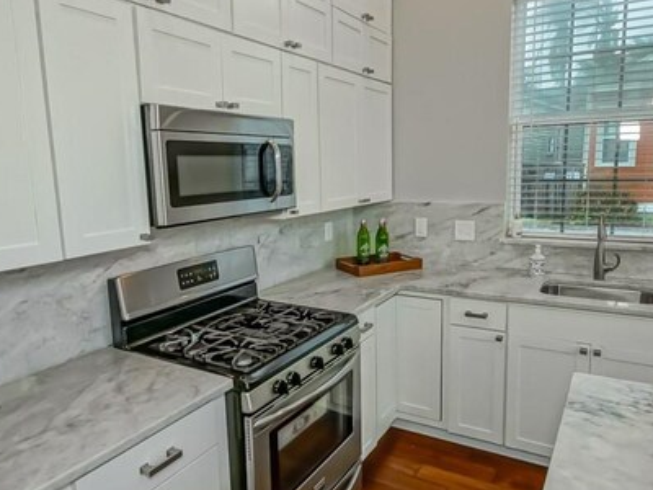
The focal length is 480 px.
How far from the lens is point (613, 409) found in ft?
3.93

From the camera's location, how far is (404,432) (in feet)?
9.57

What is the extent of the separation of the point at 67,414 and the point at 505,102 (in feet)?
8.88

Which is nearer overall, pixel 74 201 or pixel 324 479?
pixel 74 201

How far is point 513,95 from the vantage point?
9.57 feet

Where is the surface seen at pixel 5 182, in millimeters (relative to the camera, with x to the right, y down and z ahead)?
(-831, -167, 1336)

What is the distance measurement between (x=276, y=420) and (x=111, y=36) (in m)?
1.35

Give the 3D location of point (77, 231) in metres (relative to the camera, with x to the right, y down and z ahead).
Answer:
(-0.74, -0.04, 1.52)

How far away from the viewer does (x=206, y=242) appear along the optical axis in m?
2.27

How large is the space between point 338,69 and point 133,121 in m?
1.37

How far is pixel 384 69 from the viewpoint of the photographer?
313 centimetres

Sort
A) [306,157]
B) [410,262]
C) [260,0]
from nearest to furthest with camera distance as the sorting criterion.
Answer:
[260,0] < [306,157] < [410,262]

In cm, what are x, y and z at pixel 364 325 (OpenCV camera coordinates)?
(20, 40, 238)

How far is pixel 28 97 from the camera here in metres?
1.36

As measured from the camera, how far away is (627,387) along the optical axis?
131 cm

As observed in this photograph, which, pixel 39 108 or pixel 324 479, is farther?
pixel 324 479

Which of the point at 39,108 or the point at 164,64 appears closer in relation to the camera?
the point at 39,108

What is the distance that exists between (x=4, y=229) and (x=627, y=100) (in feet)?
9.73

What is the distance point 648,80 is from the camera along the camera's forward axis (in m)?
2.53

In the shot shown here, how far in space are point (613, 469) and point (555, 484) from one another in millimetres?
138

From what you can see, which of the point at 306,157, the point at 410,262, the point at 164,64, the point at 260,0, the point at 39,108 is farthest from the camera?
the point at 410,262

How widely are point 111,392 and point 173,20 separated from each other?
1250mm

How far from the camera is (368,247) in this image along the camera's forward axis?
10.3 ft
